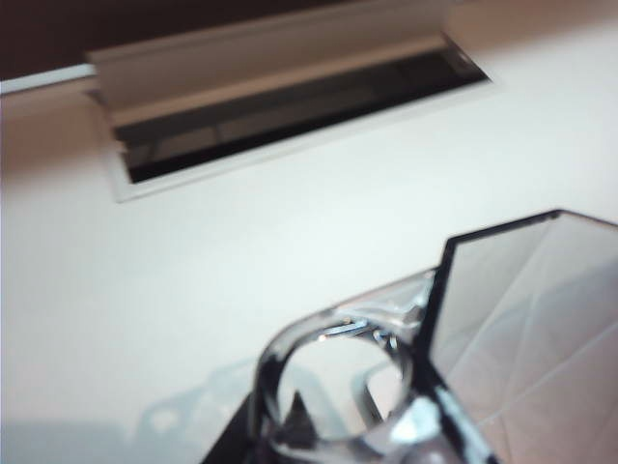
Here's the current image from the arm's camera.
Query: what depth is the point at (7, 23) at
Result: 338 mm
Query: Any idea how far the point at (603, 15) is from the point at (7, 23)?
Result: 674 mm
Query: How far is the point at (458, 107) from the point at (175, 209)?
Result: 294 mm
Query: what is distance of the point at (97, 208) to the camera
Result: 338 mm
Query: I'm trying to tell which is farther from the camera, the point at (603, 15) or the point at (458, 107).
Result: the point at (603, 15)
